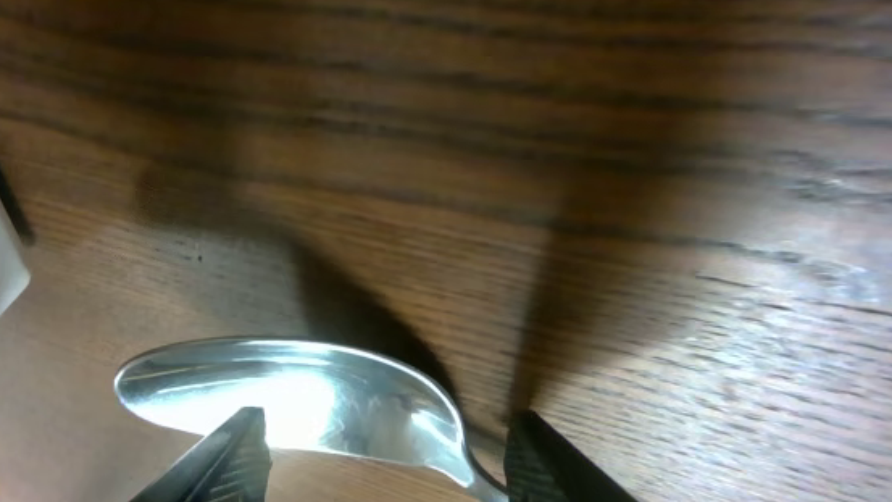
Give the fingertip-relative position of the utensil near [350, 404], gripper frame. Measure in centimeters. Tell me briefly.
0.6cm to the left, 0.1cm up and 0.7cm forward.
